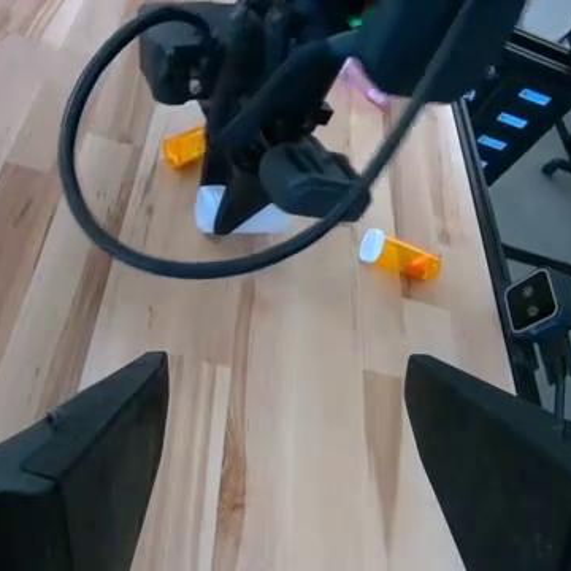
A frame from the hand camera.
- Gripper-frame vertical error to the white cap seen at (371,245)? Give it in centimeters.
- down 5.0 centimeters
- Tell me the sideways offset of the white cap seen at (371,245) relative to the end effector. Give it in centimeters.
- right 8.5 centimeters
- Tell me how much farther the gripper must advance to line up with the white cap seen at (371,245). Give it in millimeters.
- about 299 millimeters
